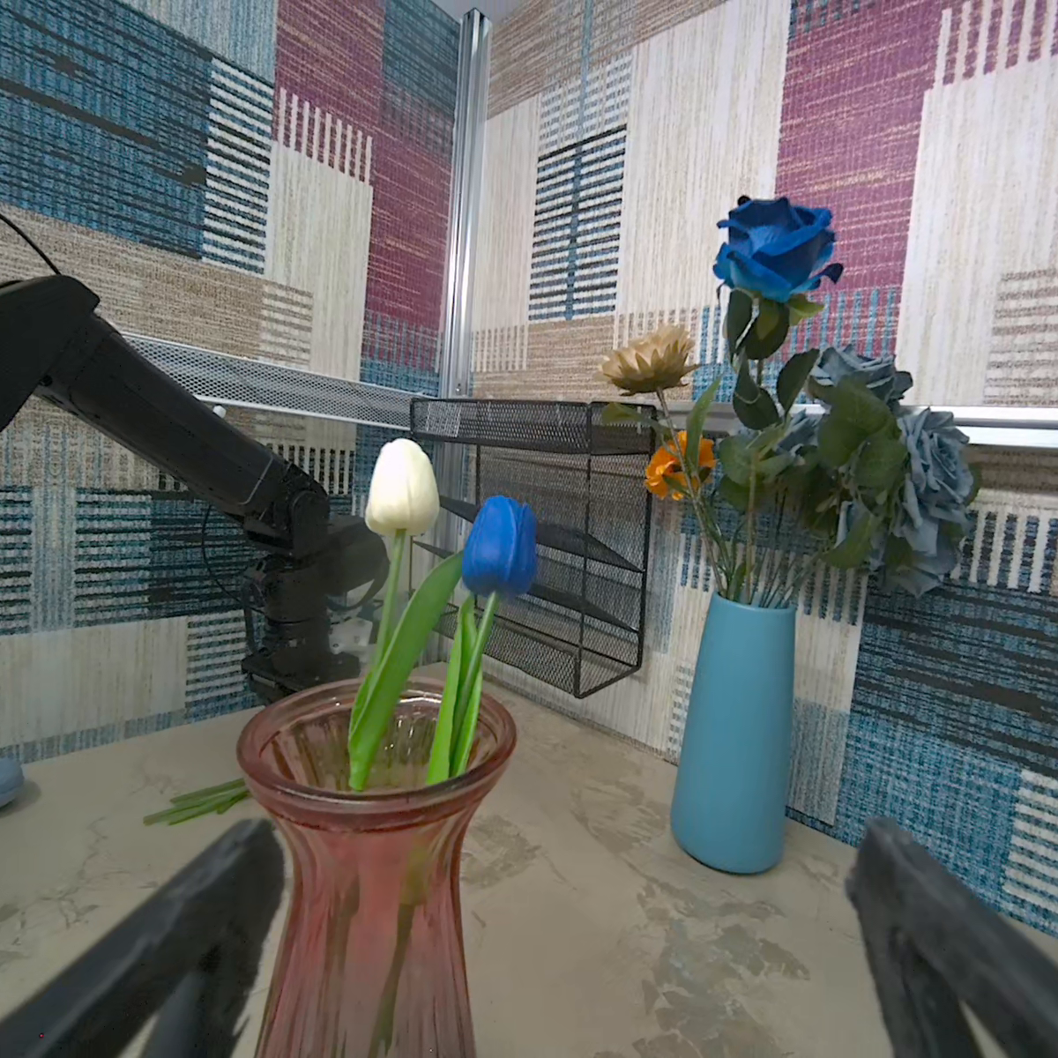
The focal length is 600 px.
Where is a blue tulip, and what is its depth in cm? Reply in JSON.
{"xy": [501, 560], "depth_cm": 26.8}
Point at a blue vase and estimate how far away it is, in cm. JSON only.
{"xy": [736, 736], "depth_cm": 49.8}
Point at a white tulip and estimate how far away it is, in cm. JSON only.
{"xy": [401, 509], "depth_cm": 26.7}
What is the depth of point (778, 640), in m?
0.495
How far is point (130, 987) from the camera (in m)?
0.064
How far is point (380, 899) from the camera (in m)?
0.199
